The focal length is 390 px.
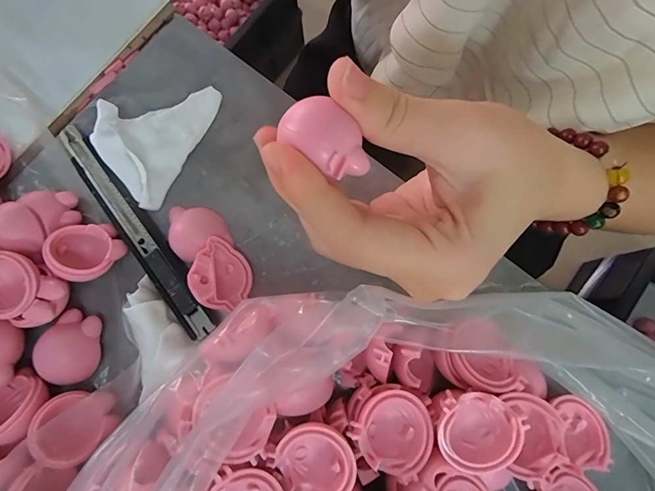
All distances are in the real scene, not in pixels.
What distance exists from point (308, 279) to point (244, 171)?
0.217 ft

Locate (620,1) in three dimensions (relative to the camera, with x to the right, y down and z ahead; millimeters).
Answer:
(125, -104, 170)

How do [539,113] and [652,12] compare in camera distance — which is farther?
[539,113]

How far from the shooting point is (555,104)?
217 millimetres

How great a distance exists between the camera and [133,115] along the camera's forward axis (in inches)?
8.19

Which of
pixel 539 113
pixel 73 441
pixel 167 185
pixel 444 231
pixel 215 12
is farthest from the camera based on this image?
pixel 215 12

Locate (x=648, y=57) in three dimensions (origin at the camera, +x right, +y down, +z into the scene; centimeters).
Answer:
(14.5, -8.5, 18.1)

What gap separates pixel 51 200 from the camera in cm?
19.0

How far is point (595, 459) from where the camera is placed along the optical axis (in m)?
0.17

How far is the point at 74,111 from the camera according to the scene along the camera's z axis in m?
0.21

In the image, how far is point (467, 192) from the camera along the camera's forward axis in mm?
140

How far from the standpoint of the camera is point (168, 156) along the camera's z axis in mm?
200

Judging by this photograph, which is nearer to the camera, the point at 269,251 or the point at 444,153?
the point at 444,153

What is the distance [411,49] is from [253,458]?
8.36 inches

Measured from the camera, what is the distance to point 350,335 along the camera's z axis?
0.14m

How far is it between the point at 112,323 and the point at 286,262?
9.0 centimetres

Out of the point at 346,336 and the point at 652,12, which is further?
the point at 652,12

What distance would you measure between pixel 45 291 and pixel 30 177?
0.248 feet

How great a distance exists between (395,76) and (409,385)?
17.5 cm

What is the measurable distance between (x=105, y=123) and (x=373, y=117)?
0.14m

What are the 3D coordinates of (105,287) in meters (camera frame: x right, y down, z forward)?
(-0.112, 0.021, 0.193)

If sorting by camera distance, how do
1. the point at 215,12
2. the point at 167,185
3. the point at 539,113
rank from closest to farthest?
the point at 167,185 < the point at 539,113 < the point at 215,12

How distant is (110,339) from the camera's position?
18.9cm
